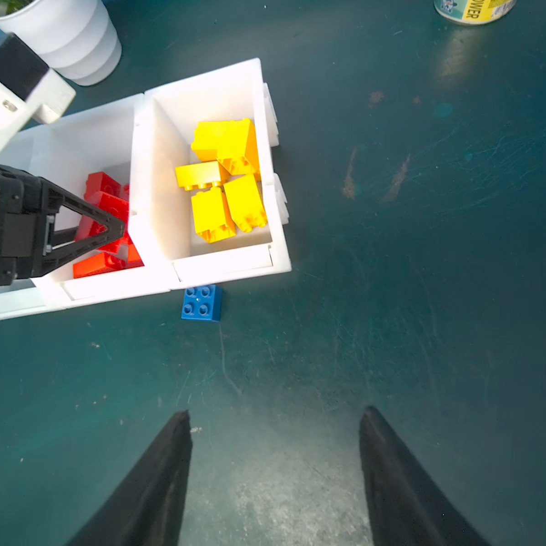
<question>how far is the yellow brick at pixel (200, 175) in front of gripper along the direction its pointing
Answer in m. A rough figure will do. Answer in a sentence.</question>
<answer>In the gripper's forward direction, the gap from the tips to the yellow brick at pixel (200, 175) measures 0.26 m.</answer>
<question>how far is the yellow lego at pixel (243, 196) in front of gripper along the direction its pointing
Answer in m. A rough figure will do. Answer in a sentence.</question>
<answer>In the gripper's forward direction, the gap from the tips to the yellow lego at pixel (243, 196) measures 0.23 m.</answer>
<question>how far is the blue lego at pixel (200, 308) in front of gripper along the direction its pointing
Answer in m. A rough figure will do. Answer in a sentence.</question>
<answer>In the gripper's forward direction, the gap from the tips to the blue lego at pixel (200, 308) measures 0.18 m.</answer>
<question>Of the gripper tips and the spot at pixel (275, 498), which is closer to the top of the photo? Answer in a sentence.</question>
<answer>The gripper tips are nearer the top of the photo than the spot at pixel (275, 498).</answer>
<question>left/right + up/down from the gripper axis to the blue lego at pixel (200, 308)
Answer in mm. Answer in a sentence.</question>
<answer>To center the blue lego at pixel (200, 308) on the tool axis, the gripper moves 60 mm to the left and 87 mm down.</answer>
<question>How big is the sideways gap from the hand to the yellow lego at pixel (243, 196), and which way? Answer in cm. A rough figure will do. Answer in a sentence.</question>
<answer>The lateral shift required before the jaws line up with the yellow lego at pixel (243, 196) is 2 cm to the left.</answer>
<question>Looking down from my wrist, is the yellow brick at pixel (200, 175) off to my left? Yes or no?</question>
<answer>Yes.</answer>
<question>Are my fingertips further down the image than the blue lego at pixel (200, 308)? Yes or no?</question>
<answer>Yes.</answer>
